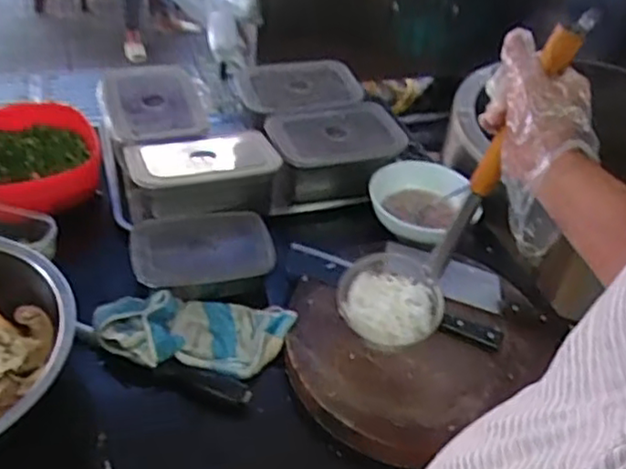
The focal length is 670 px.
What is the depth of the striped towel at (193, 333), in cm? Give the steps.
Edge pixels: (93, 318), (281, 348)
Physical size ≈ 23.7 cm
Size in pixels = √((281 - 93)² + (348 - 318)²) = 190 px
Depth = focal length × physical size / size in pixels = 670 × 23.7 / 190 = 83.6 cm
